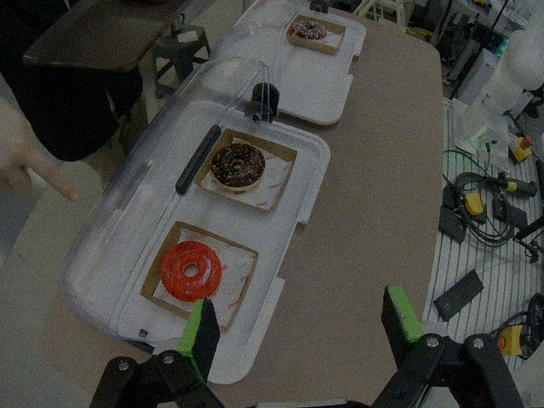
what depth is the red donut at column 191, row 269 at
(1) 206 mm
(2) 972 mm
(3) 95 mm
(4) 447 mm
(4)
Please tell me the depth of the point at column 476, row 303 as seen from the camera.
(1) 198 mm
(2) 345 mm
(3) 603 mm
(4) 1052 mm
(3)
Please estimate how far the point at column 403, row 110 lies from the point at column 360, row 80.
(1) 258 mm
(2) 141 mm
(2)
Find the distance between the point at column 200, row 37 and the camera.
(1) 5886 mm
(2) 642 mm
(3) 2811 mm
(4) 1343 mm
(4)
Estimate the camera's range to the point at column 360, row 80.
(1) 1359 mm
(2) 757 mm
(2)
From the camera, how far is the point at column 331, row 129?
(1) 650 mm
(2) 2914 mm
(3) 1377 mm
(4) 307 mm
(1)
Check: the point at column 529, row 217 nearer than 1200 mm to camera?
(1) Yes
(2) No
(1)
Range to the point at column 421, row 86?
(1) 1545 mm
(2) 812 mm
(2)
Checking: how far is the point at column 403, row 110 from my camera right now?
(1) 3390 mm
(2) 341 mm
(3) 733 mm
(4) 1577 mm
(3)
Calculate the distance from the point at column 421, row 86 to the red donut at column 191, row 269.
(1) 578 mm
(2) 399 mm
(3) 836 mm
(3)
